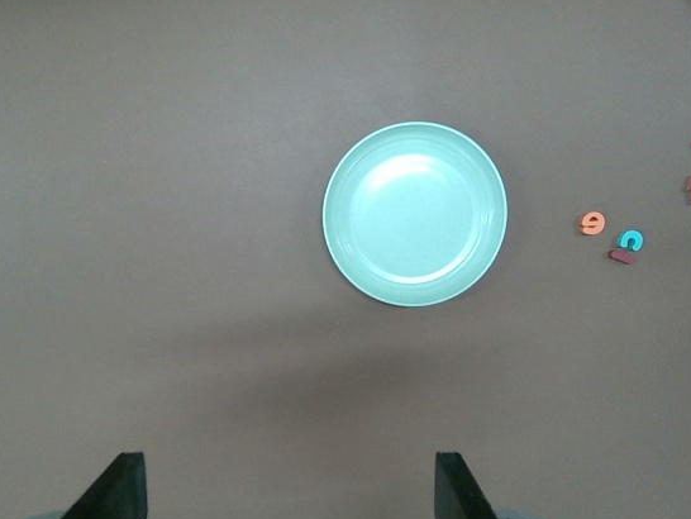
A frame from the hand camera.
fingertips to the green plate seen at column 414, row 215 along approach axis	392 mm
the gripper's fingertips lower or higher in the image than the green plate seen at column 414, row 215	Lower
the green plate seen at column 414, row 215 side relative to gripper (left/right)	Right
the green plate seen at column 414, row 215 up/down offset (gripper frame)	Up by 97 mm
